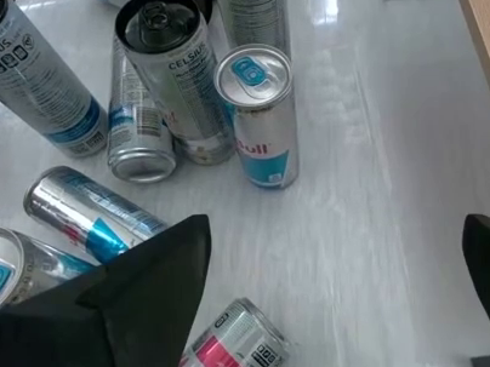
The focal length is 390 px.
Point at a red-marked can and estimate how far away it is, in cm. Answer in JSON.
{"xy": [237, 355], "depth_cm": 25.1}
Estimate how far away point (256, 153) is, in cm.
30.1
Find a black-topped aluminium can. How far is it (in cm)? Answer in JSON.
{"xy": [161, 32], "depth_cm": 24.7}
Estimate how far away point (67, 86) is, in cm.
32.0
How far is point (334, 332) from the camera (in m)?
0.312
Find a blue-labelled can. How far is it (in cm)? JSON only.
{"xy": [69, 202], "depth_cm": 31.0}
